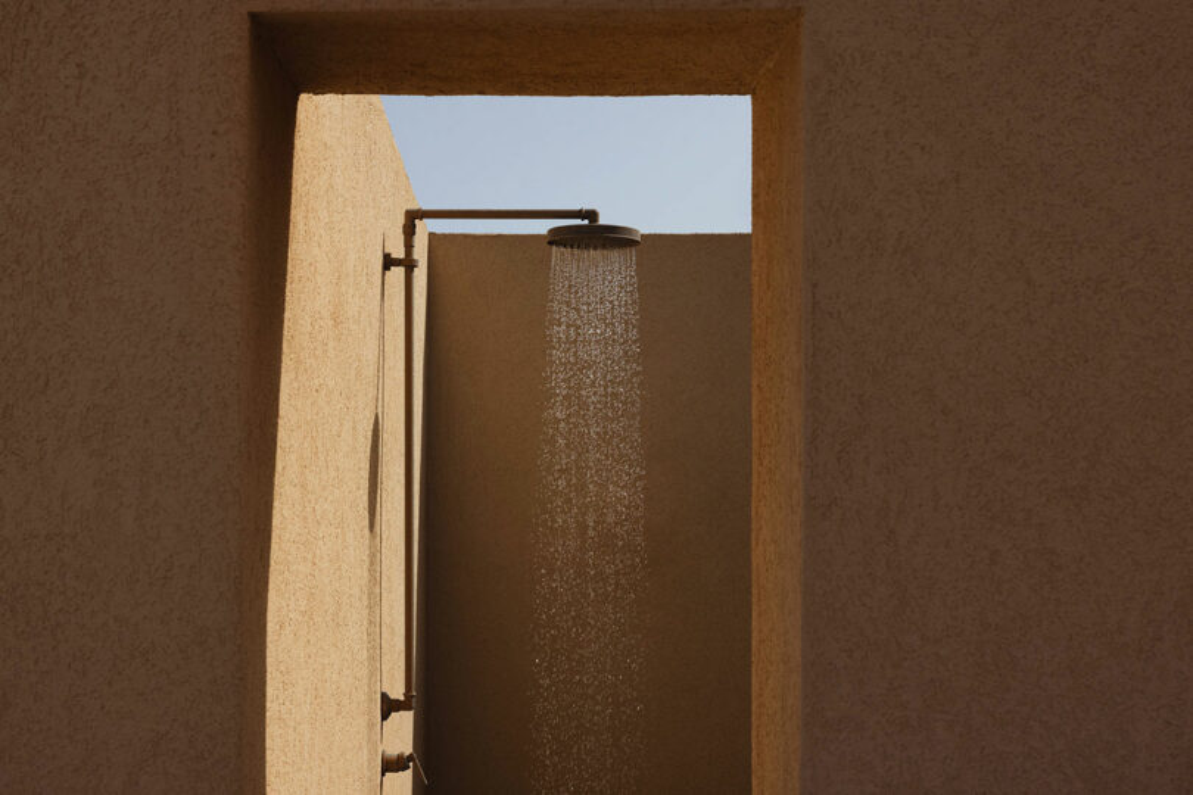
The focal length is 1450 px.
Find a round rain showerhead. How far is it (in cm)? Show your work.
Position in the image: (594, 236)
Endpoints: (547, 236), (641, 237)
Size in the image = sqrt((641 - 547)^2 + (237 - 236)^2) = 94 px
Physical size ≈ 21.0 cm
Depth = focal length * physical size / size in the image = 1450 * 21.0 / 94 = 323.9 cm
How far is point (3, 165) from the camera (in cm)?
214.9
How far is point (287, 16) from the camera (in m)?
2.160
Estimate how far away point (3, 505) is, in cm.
213.8
